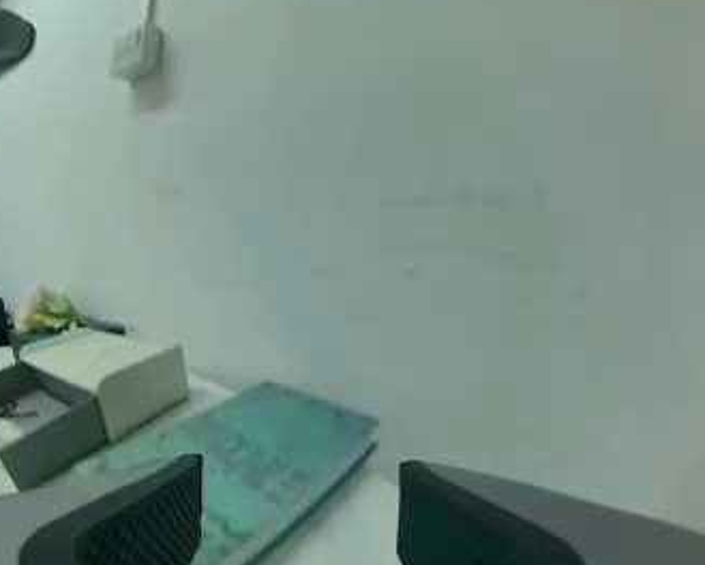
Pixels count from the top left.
### Between point (476, 155) and the teal book at (247, 471), which is further from where the shot was taken?
(A) the teal book at (247, 471) (B) point (476, 155)
B

### Between point (133, 452) and point (20, 401), which is further from where the shot was taken?
(A) point (20, 401) (B) point (133, 452)
A

### Between point (228, 461) and point (416, 257), which is further from where the shot was taken?
(A) point (228, 461) (B) point (416, 257)
B

### Between point (586, 249) and point (97, 292), which is further from where the shot was taken?
(A) point (586, 249) (B) point (97, 292)
B

### dist point (133, 452) to point (228, 461)?
(A) 17 cm (B) 5 cm (C) 3 cm (D) 9 cm
D

### Quick check: how far is the teal book at (247, 471) from point (586, 249)?
(A) 40 cm (B) 23 cm (C) 124 cm (D) 71 cm
A

### I need the actual distance from point (20, 401) to point (97, 292), not the on-screen one.
(A) 18 cm (B) 11 cm (C) 45 cm (D) 28 cm
D

